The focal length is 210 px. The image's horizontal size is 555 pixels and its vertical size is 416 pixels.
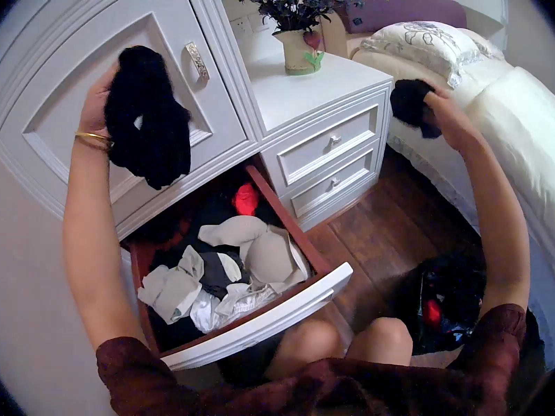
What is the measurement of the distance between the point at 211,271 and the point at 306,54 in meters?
0.657

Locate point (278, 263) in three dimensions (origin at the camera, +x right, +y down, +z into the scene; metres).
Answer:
(0.003, 0.111, 0.420)

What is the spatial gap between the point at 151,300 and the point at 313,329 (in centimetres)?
34.7

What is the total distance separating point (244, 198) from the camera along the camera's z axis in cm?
53.0

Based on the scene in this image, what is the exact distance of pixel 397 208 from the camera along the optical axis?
87.2 cm

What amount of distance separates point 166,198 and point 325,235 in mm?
640

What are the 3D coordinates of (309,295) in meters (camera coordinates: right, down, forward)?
(0.049, 0.133, 0.305)

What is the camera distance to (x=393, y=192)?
3.085 ft

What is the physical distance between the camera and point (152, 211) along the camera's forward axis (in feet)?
1.413

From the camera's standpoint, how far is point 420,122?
29.7 centimetres

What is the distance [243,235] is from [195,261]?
0.391 ft

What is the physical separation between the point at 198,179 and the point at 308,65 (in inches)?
19.13

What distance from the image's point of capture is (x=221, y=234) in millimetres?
444

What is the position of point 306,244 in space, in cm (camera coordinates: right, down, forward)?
(5.7, 7.1, 41.1)

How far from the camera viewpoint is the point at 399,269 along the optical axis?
2.314 feet

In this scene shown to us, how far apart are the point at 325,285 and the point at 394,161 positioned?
1046 mm

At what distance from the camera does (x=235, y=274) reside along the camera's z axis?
0.411 meters

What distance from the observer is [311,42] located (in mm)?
510
